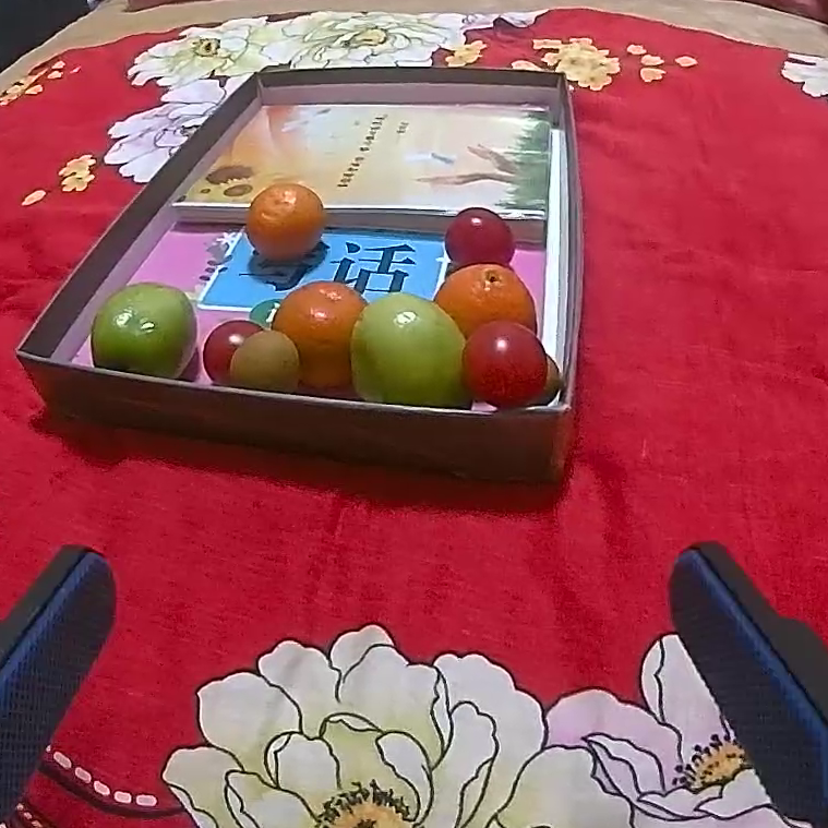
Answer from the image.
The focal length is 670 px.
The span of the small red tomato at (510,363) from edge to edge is 1 inch.
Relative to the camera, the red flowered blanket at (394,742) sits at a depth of 7 inches.
